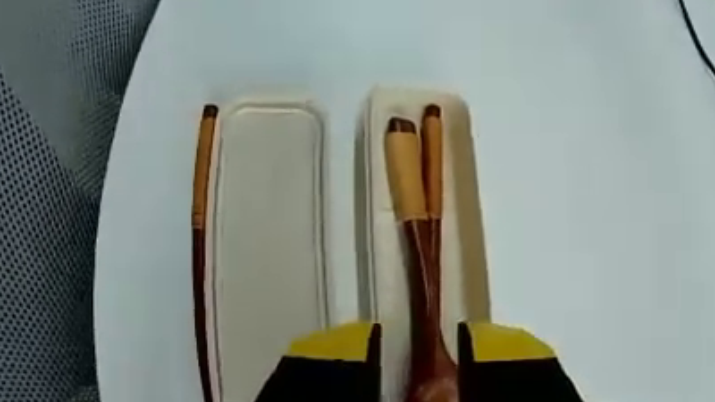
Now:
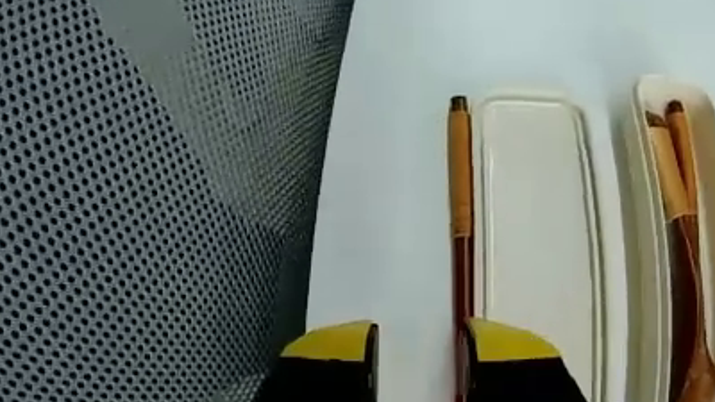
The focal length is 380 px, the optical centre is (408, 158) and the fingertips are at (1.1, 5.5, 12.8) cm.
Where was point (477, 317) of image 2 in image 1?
[208, 301]
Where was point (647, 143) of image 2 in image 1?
[379, 149]
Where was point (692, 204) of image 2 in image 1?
[434, 208]
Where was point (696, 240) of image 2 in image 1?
[435, 243]
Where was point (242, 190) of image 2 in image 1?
[51, 171]
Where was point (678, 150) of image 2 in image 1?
[425, 155]
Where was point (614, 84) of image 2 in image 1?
[363, 92]
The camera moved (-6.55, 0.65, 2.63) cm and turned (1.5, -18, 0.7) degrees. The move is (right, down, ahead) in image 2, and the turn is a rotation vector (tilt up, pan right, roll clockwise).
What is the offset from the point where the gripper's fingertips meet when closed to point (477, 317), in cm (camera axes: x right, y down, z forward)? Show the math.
Match in image 1: (208, 301)
Lens distortion: too large to triangulate
Estimated depth ≈ 13.4 cm
Right of the camera ≈ 2.6 cm
Down from the camera ≈ 6.1 cm
Offset = (right, down, depth) - fingertips = (2.6, 6.1, 13.4) - (1.1, 5.5, 12.8) = (1.5, 0.6, 0.6) cm
Would closing now pinch that exact spot? maybe
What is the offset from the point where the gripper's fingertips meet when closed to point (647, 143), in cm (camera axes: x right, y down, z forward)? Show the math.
Match in image 1: (379, 149)
Lens distortion: too large to triangulate
Estimated depth ≈ 14.2 cm
Right of the camera ≈ 10.4 cm
Down from the camera ≈ -0.6 cm
Offset = (right, down, depth) - fingertips = (10.4, -0.6, 14.2) - (1.1, 5.5, 12.8) = (9.3, -6.1, 1.4) cm
Would closing now pinch that exact spot? no
